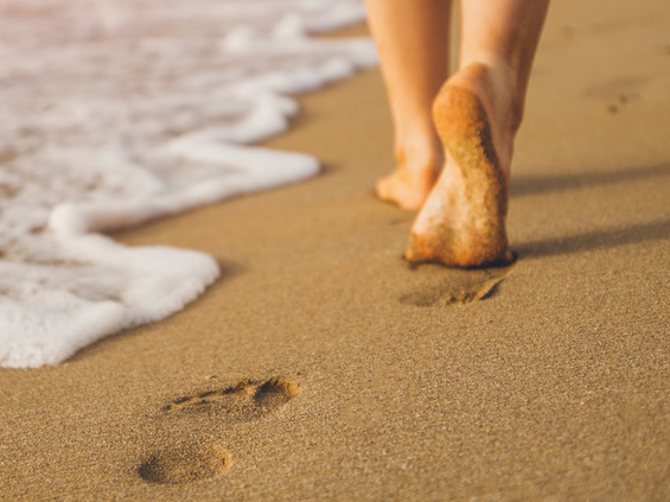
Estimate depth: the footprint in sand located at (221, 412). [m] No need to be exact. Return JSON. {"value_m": 0.87}
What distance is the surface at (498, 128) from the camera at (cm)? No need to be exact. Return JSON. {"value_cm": 97}
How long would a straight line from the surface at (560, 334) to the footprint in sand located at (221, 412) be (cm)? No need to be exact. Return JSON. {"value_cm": 27}
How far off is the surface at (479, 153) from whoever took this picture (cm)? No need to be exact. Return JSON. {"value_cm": 97}
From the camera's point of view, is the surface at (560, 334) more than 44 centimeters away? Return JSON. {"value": true}
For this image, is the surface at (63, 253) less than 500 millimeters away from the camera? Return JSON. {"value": false}
